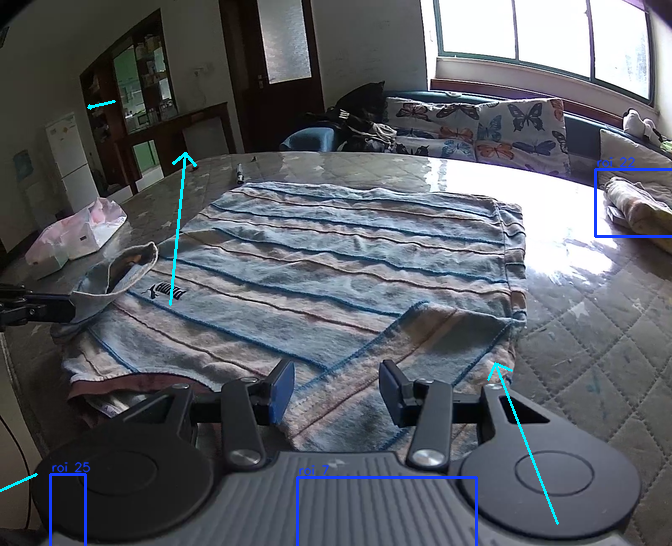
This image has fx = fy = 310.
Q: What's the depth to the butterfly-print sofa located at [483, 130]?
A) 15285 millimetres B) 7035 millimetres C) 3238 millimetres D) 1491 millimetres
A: D
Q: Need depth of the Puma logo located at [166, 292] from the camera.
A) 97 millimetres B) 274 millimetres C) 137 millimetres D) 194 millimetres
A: B
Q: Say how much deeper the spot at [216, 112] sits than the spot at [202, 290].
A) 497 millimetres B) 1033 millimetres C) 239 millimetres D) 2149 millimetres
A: D
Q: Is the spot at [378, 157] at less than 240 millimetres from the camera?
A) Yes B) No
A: B
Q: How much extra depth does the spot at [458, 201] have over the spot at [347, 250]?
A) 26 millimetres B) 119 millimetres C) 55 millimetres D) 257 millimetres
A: C
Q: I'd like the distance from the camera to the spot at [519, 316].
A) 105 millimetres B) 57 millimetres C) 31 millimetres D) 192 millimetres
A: D
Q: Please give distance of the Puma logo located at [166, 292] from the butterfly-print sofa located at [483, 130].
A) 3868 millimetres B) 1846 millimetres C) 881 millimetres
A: B
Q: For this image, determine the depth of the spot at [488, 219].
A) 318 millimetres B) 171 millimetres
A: A
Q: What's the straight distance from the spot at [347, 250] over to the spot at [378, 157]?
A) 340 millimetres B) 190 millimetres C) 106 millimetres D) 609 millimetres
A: A
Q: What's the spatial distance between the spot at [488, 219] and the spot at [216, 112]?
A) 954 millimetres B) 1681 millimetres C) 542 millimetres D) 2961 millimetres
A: D
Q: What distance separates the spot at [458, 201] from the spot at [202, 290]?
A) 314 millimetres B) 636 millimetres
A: A
